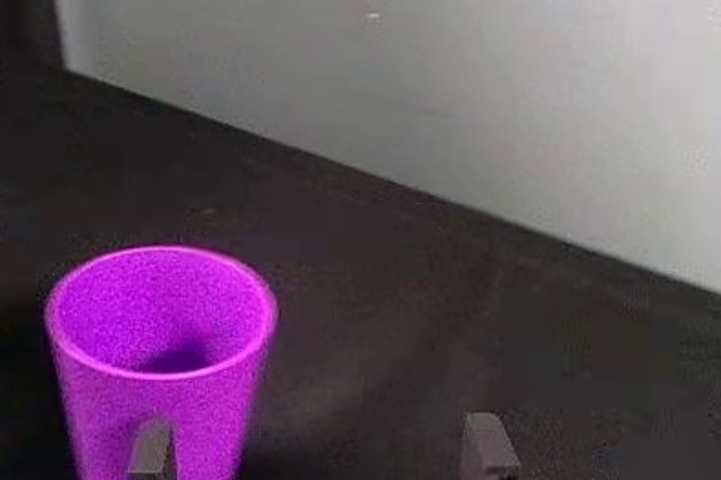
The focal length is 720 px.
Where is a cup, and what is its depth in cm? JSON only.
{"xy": [157, 329], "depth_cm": 25.4}
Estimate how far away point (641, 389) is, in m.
0.33
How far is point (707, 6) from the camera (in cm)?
62.3
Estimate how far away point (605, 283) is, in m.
0.40
